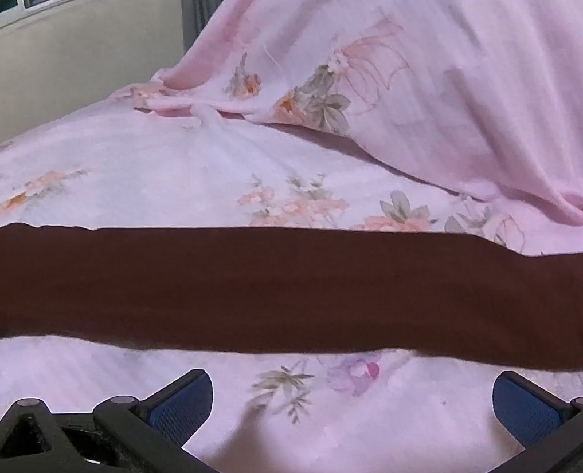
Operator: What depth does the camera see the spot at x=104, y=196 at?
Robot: 16.3 inches
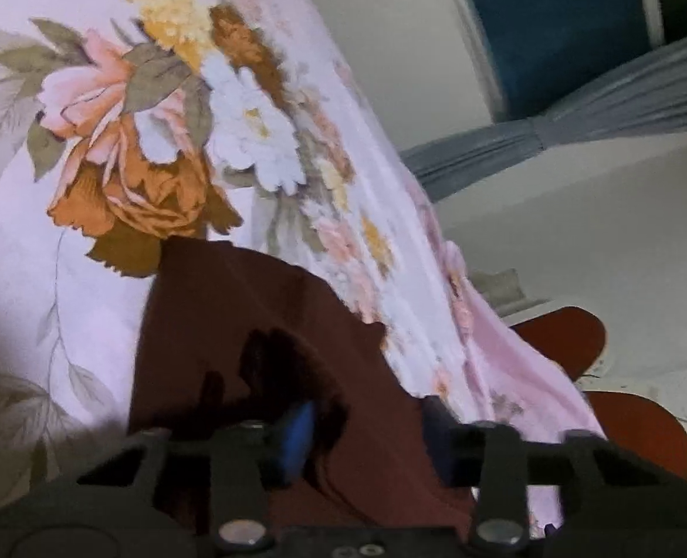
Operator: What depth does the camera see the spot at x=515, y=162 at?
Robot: 68.9 inches
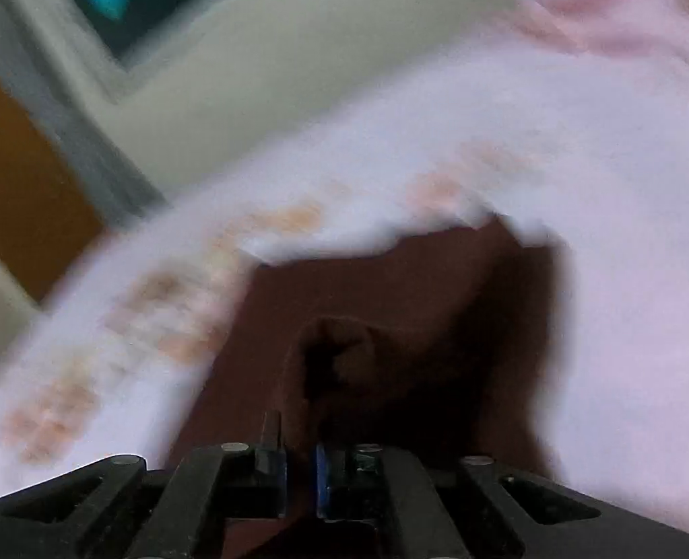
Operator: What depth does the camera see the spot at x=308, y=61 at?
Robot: 64.2 inches
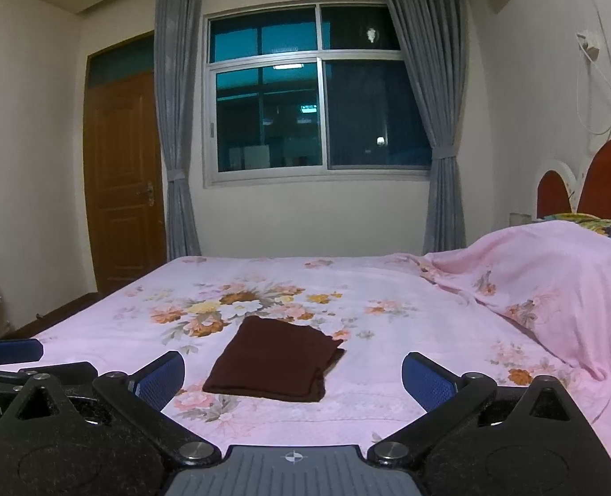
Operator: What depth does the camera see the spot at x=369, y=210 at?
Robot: 86.0 inches
